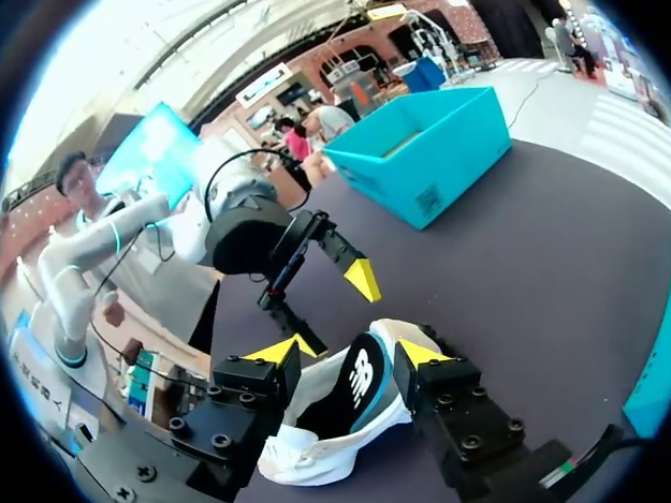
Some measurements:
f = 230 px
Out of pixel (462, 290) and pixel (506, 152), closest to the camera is pixel (462, 290).
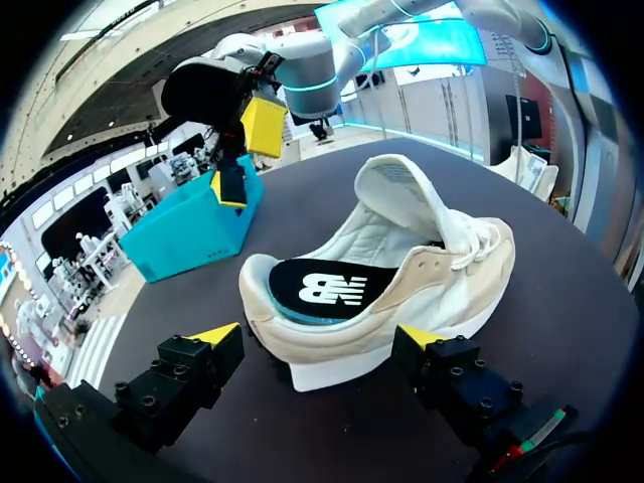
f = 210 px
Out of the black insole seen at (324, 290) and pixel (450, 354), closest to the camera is pixel (450, 354).
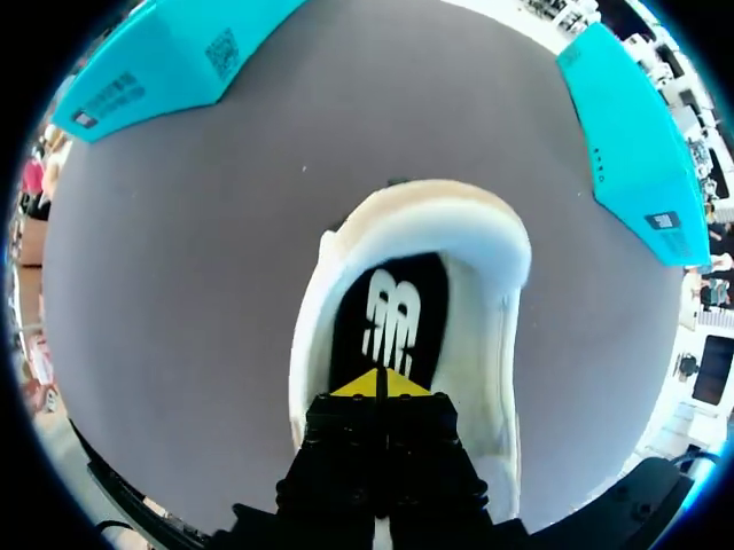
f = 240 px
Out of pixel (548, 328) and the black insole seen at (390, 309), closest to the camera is the black insole seen at (390, 309).
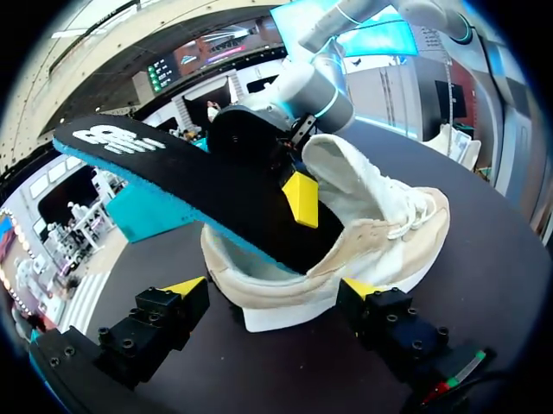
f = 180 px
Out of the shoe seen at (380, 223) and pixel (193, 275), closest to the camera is the shoe seen at (380, 223).
